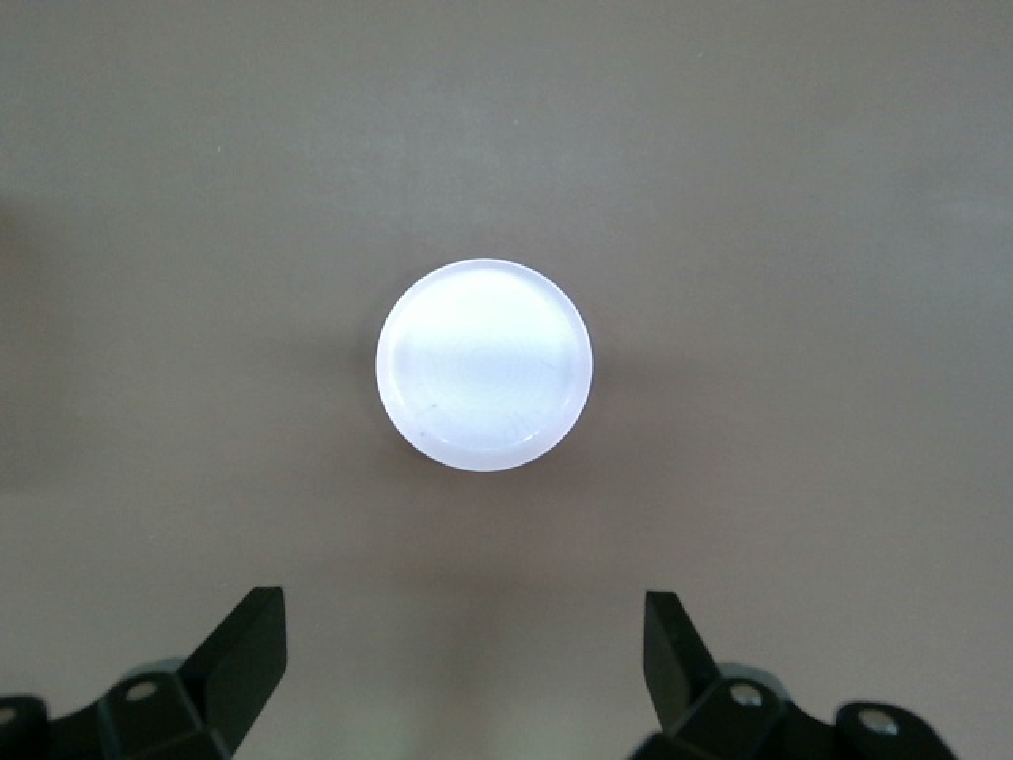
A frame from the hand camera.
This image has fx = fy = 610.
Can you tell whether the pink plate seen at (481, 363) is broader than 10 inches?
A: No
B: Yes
A: No

